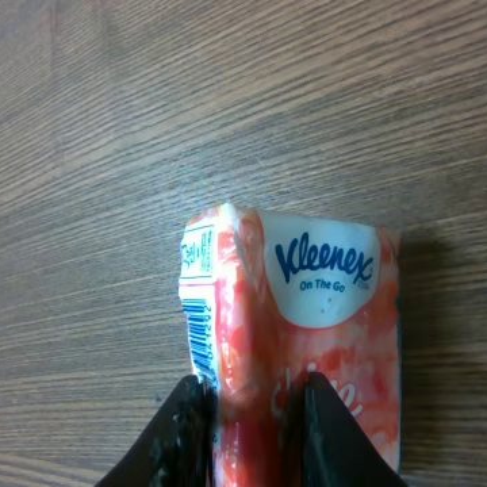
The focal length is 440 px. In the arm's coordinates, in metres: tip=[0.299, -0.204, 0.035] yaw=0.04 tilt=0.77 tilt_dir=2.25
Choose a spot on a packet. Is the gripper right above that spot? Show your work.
Packet: pixel (290, 288)
Spot straight below the gripper: (252, 399)
Error right in the picture ≈ 0.011 m
Error up in the picture ≈ 0.024 m
Picture right, in the arm's axes = (cos(yaw), sin(yaw)) = (cos(0.04), sin(0.04)) = (0.999, 0.040)
Picture up, in the arm's axes = (-sin(yaw), cos(yaw)) = (-0.040, 0.999)
Move = error right · picture right + error up · picture up = 0.011 · (0.999, 0.040) + 0.024 · (-0.040, 0.999) = (0.010, 0.024) m
New position = tip + move = (0.299, -0.204) + (0.010, 0.024) = (0.309, -0.180) m
Distance to move = √(0.010² + 0.024²) = 0.026 m
Lined up (within 0.02 m)? 0.026 ≥ 0.02, so no
